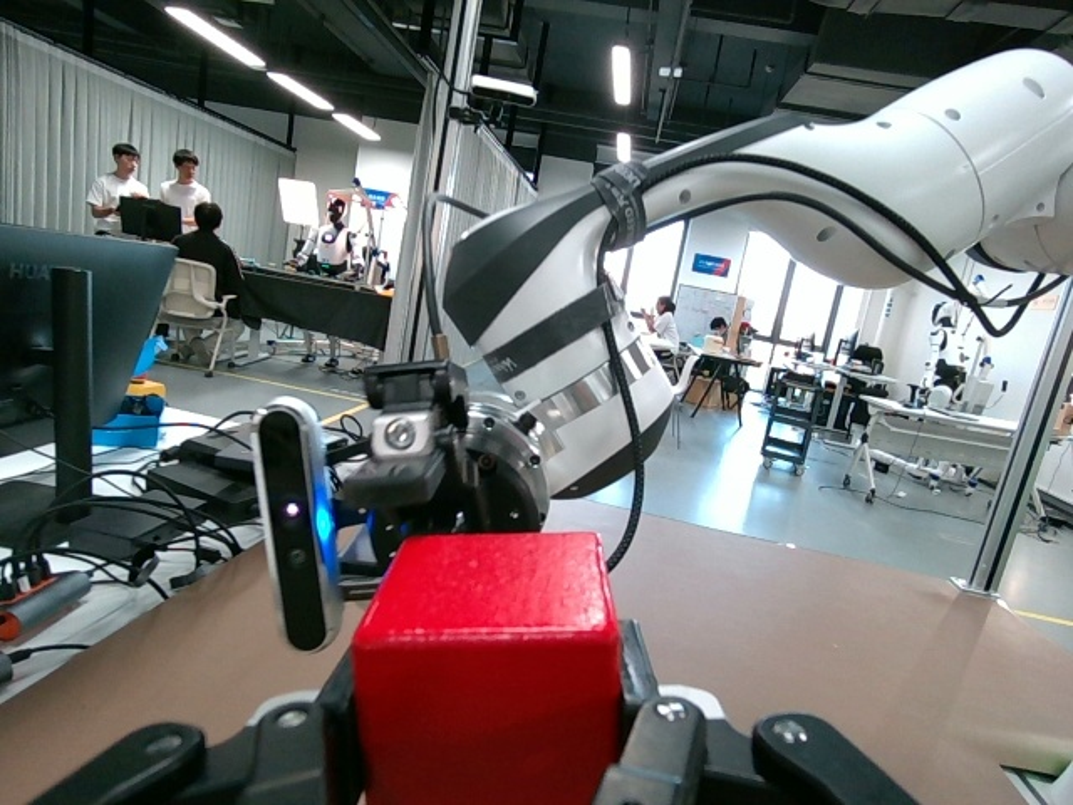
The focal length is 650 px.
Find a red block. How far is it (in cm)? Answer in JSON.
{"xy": [487, 649], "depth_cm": 11.7}
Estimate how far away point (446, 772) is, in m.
0.121
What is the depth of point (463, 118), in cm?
122.4
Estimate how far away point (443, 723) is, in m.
0.119
